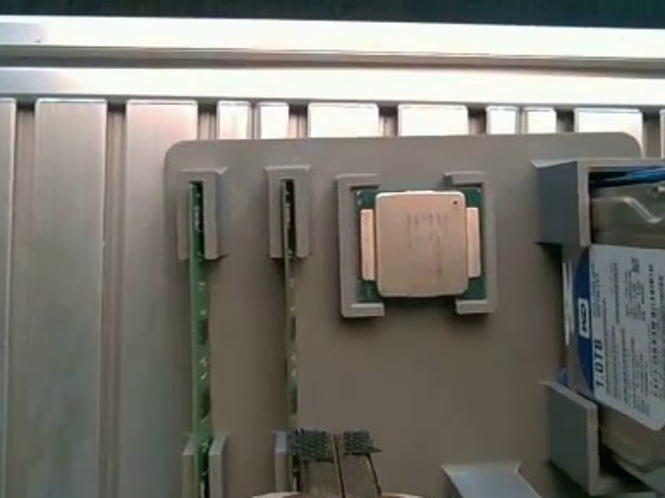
breadth of the square silver processor chip at x=418, y=224: 4 centimeters
